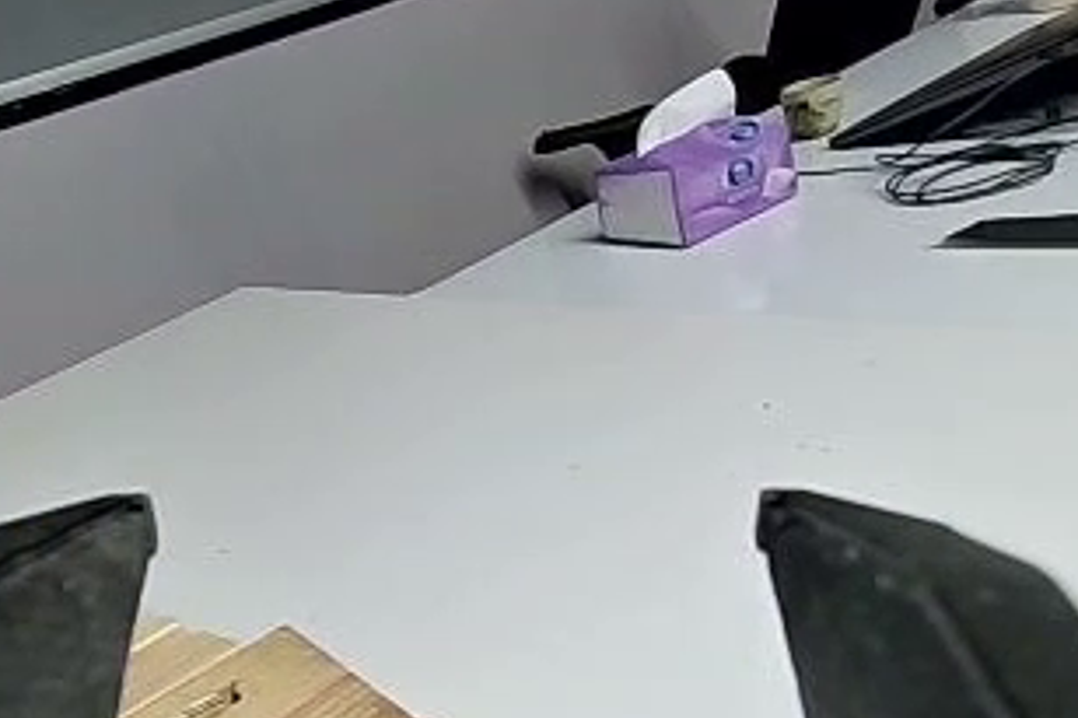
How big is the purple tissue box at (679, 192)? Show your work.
Physical size ≈ 14.1 cm
Opposite edges: (604, 225), (788, 147)
Apparent size = √((788 − 604)² + (225 − 147)²) = 200 px
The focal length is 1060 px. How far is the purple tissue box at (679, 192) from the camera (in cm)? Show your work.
Distance = focal length × physical size ÷ apparent size = 1060 × 14.1 ÷ 200 = 74.7 cm
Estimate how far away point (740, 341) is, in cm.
57.8
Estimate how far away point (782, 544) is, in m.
0.096
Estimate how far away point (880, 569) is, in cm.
7.7
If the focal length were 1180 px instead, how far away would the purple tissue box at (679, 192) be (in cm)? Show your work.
Distance = focal length × physical size ÷ apparent size = 1180 × 14.1 ÷ 200 = 83.2 cm
